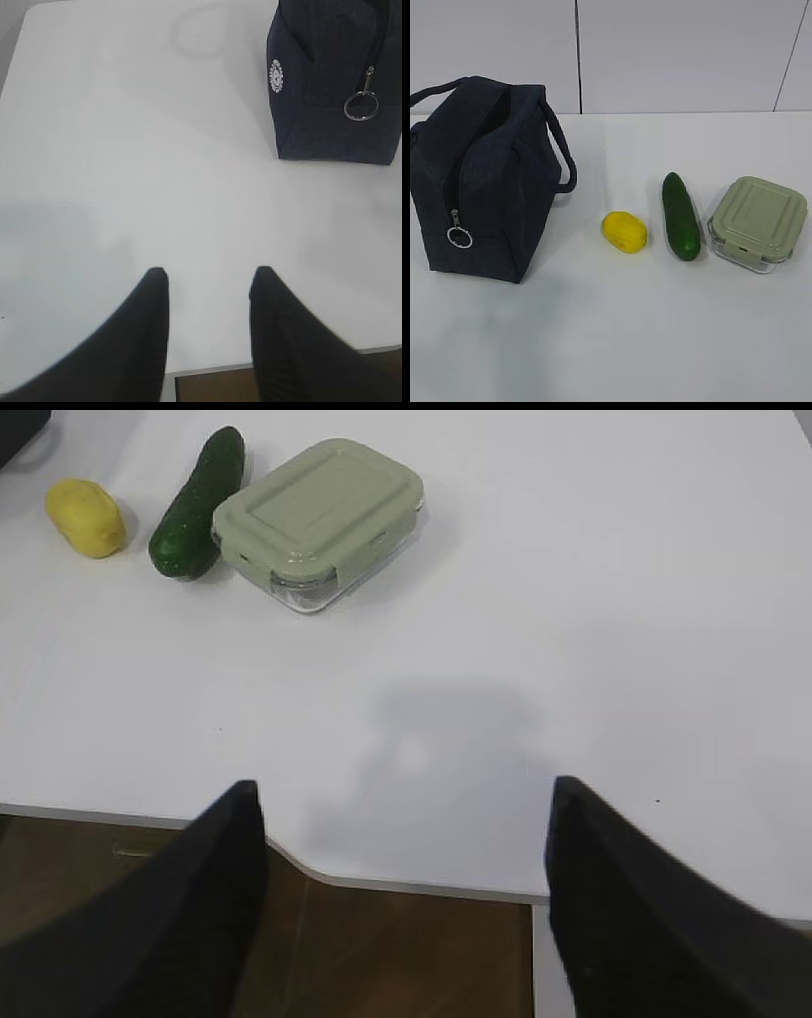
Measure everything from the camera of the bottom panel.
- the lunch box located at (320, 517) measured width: 14.1cm.
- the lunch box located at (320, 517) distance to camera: 42.2cm.
